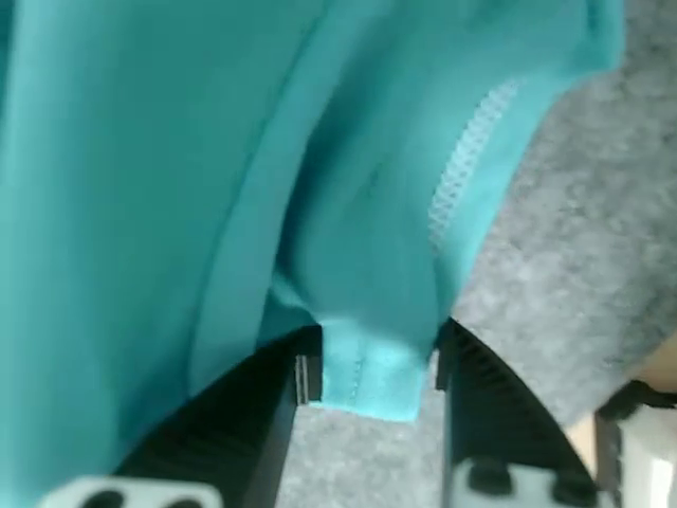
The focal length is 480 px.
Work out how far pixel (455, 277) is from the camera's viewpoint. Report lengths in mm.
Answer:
117 millimeters.
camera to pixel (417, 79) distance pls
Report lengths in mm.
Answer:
99 millimeters.
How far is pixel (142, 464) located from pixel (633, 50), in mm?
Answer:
129 millimeters.
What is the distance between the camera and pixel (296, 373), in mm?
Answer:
115 millimeters.
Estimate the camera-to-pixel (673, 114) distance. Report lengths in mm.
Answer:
111 millimeters.
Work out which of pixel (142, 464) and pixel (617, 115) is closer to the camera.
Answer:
Pixel (142, 464).
